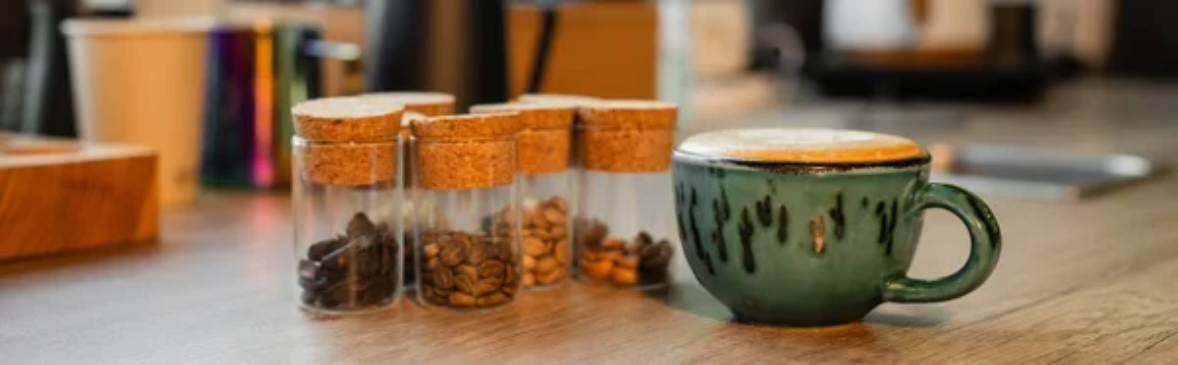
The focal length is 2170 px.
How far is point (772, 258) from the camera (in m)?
0.783
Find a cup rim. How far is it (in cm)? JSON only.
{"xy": [802, 165], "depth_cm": 77.0}
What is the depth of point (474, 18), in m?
1.053
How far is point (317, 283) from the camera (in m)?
0.841
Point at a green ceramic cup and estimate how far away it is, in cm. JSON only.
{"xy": [819, 236], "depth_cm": 77.8}
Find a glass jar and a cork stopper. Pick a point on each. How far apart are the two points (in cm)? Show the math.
Glass jar: pixel (346, 205), depth ≈ 85.2 cm
Cork stopper: pixel (466, 152), depth ≈ 82.2 cm
Gap in the image plane ≈ 5.3 cm
Depth gap = 85.2 - 82.2 = 3.0 cm
Straight-line distance = √(gap in the image plane² + depth gap²) = √(5.3² + 3.0²) = 6.1 cm
